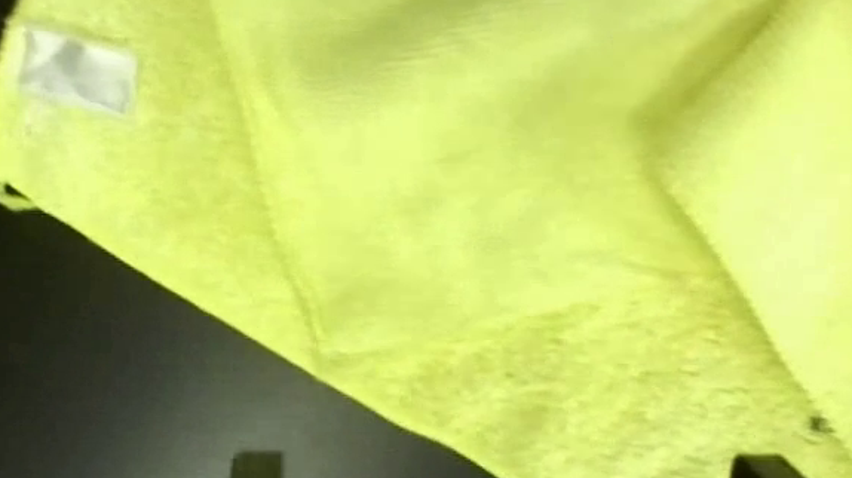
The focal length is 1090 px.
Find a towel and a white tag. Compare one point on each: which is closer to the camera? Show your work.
Towel: at (683, 138), depth ≈ 25.8 cm
White tag: at (76, 71), depth ≈ 30.3 cm
Comparison: 25.8 < 30.3
Answer: towel
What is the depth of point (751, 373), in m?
0.281
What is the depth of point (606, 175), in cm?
27.3
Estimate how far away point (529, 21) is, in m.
0.250
